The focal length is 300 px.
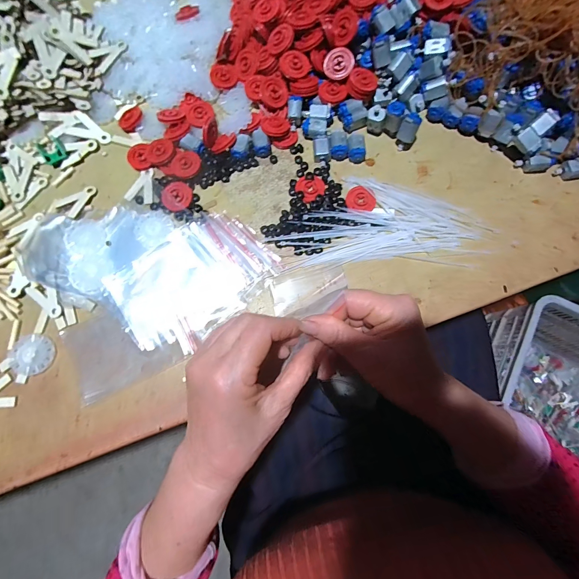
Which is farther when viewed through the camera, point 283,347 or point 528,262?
point 528,262

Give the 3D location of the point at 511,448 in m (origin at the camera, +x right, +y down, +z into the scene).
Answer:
(0.175, 0.124, 0.233)

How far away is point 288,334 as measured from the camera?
0.221 metres

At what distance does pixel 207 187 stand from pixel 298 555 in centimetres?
35.6

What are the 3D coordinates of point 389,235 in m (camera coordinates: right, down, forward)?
(0.106, -0.057, 0.317)

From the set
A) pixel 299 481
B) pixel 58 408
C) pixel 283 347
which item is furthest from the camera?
pixel 299 481

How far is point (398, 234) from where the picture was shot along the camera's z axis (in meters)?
0.317

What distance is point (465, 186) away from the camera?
333mm

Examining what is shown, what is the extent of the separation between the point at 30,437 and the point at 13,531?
3.228ft

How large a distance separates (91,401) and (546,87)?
56.0 cm

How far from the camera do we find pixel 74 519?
0.897m

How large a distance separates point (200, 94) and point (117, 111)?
10.2 cm

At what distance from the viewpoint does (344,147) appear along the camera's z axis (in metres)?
0.333

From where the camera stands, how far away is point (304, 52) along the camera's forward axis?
337 millimetres

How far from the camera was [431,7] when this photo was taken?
13.16 inches

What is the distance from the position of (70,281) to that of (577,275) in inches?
36.98

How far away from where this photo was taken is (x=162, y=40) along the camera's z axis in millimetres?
359

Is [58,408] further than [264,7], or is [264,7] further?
[264,7]

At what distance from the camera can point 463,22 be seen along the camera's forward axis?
32.0cm

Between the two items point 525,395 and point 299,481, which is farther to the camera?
point 525,395

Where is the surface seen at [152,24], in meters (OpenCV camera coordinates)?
(-0.164, -0.319, 0.364)

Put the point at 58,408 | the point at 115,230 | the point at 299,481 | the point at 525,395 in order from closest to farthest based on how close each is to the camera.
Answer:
the point at 58,408, the point at 115,230, the point at 299,481, the point at 525,395

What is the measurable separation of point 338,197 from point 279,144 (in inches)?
3.73
